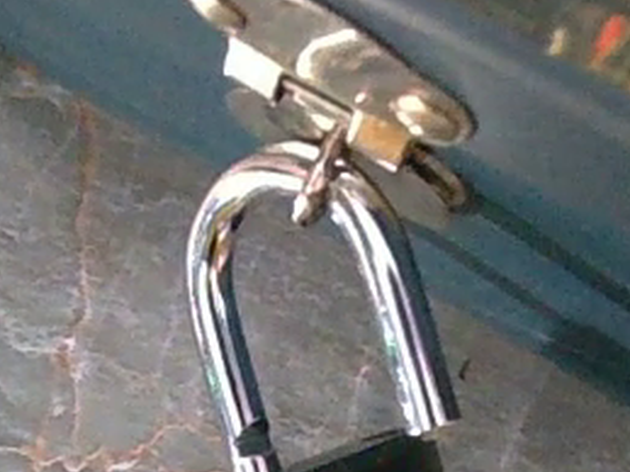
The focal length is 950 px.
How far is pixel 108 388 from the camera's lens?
0.408 ft

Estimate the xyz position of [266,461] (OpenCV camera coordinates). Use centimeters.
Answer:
(-0.5, 2.2, 9.2)

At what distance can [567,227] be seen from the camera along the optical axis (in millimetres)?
78

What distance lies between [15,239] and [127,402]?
0.090ft

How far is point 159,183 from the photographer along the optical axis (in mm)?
132

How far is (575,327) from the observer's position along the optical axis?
10.1cm

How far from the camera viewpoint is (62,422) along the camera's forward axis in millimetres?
124

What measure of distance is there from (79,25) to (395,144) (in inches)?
1.72

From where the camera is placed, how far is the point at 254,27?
2.91 inches

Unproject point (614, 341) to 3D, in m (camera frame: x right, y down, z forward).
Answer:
(0.031, 0.011, 0.097)

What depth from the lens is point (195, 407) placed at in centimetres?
12.3

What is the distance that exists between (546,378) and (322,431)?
0.098ft

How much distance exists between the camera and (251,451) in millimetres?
92

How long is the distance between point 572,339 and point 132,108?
0.063m

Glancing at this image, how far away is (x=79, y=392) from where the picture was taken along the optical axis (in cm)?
12.5

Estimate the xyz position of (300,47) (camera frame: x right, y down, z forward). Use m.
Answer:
(-0.001, -0.014, 0.073)
